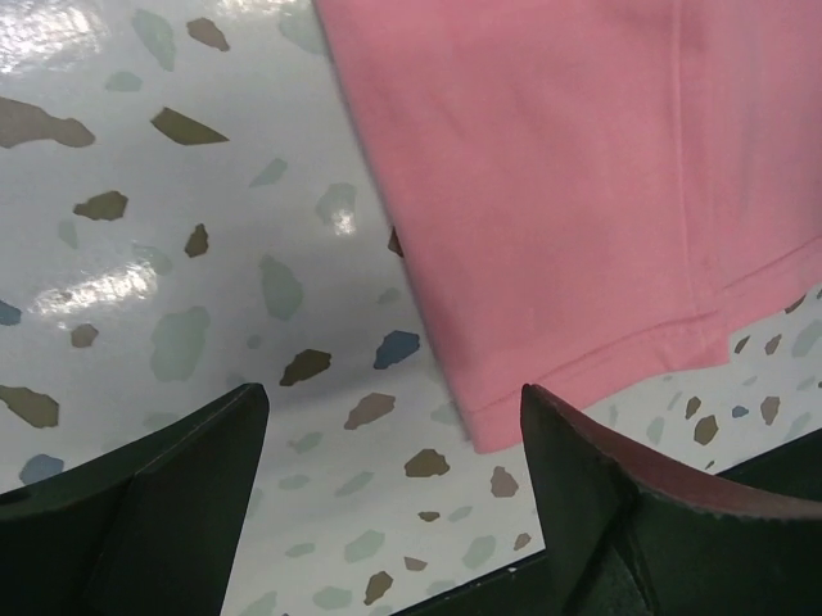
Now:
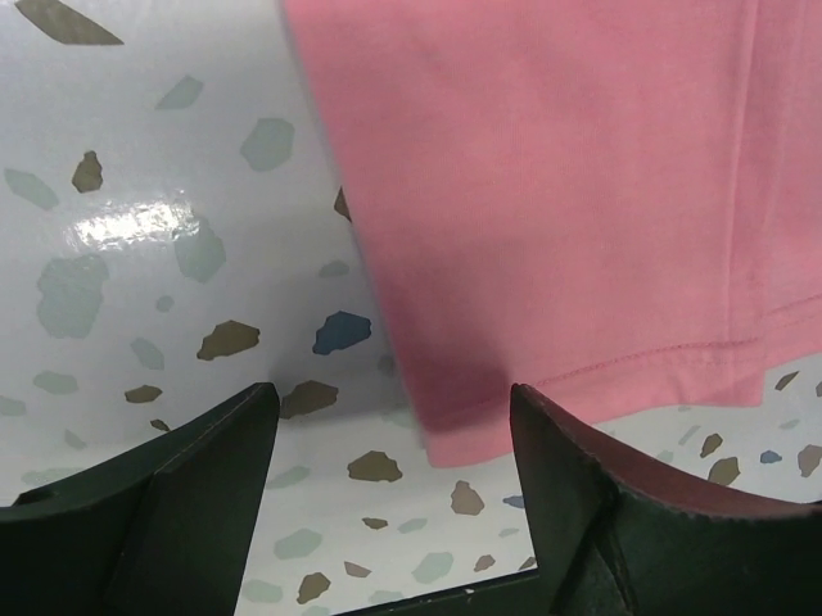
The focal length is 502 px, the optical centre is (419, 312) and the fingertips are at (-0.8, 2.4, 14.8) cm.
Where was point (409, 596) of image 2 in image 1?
[460, 583]
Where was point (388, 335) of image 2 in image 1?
[433, 345]
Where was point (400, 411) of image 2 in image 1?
[446, 410]
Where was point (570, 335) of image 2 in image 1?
[577, 326]
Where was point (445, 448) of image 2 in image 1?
[483, 438]
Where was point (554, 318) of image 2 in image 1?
[562, 314]
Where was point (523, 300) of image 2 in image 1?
[537, 303]
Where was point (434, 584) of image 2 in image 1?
[481, 568]
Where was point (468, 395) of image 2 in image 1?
[499, 388]
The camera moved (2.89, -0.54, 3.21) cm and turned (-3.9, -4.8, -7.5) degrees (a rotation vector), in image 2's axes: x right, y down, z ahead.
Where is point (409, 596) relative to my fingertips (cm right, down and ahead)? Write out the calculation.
Match in image 1: (460, 583)
Lens distortion: small
Without the rotation = (460, 583) rotated by (3.9, 4.8, 7.5) degrees = (468, 548)
Shift in x = 468 - 409 = 59 px
Pixels from centre = 468 - 419 = 49 px
Depth = (focal length * move right - pixels from centre * move ahead) / shift = (502 * 2.89 - 49 * 3.21) / 59 = (1450.78 - 157.29) / 59 = 1293.49 / 59 = 21.9 cm
Right of the camera = (x - centre x) * depth / focal length = (409 - 419) * 21.9 / 502 = -0.4 cm
Down from the camera = (y - centre y) * depth / focal length = (596 - 312) * 21.9 / 502 = 12.4 cm
From the fingertips = (right, down, depth) - fingertips = (-0.4, 12.4, 21.9) - (-0.8, 2.4, 14.8) = (0.4, 10.0, 7.1) cm
Would the fingertips close on that exact spot? no
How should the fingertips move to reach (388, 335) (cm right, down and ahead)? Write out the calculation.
Match in image 1: (433, 345)
Lens distortion: small
Without the rotation = (433, 345) rotated by (3.9, 4.8, 7.5) degrees = (473, 315)
Shift in x = 473 - 388 = 85 px
Pixels from centre = 473 - 419 = 54 px
Depth = (focal length * move right - pixels from centre * move ahead) / shift = (502 * 2.89 - 54 * 3.21) / 85 = (1450.78 - 173.34) / 85 = 1277.44 / 85 = 15.0 cm
Right of the camera = (x - centre x) * depth / focal length = (388 - 419) * 15.0 / 502 = -0.9 cm
Down from the camera = (y - centre y) * depth / focal length = (335 - 312) * 15.0 / 502 = 0.7 cm
From the fingertips = (right, down, depth) - fingertips = (-0.9, 0.7, 15.0) - (-0.8, 2.4, 14.8) = (-0.1, -1.7, 0.2) cm
Would the fingertips close on that exact spot? maybe
